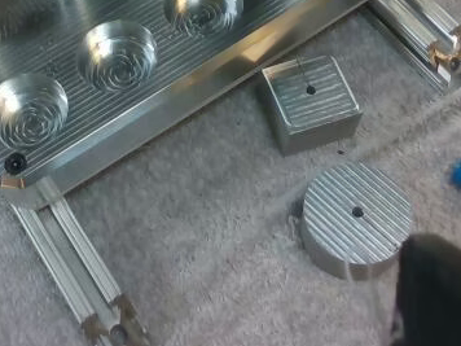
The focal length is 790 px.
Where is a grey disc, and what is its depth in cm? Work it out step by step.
Position in the image: (355, 228)
Opposite edges: (350, 277), (362, 164)
Size in pixels = √((362 − 350)² + (277 − 164)²) = 114 px
Real size ≈ 5.3 cm
Distance = focal length × real size / size in pixels = 790 × 5.3 / 114 = 36.7 cm
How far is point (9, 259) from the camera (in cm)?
40.4
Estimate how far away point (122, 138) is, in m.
0.386
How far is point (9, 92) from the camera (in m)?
0.387
